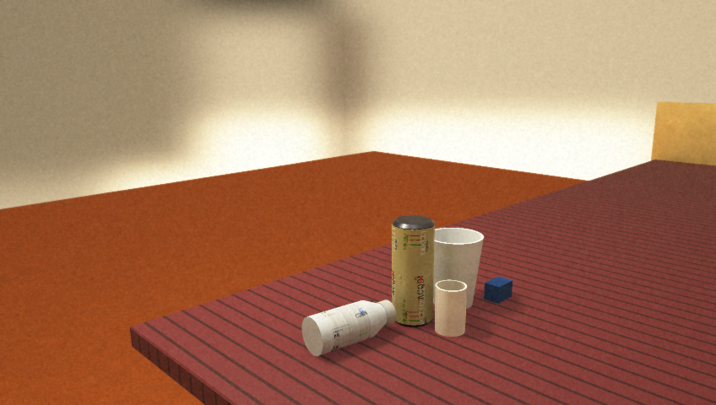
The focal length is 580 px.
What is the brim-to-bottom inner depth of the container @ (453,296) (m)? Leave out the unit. 0.052
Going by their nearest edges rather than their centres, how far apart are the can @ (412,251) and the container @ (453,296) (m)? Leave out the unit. 0.008
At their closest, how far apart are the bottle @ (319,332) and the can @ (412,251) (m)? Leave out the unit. 0.014
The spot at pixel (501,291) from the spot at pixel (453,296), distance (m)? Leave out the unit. 0.138
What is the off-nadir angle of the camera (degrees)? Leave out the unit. 76
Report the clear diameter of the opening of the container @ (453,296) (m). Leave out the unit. 0.034
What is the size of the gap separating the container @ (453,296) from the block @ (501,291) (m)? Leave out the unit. 0.093
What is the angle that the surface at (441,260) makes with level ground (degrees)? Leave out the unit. 83
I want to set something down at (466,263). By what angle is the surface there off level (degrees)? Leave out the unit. 83
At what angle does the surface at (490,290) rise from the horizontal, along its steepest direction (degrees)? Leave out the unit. 90
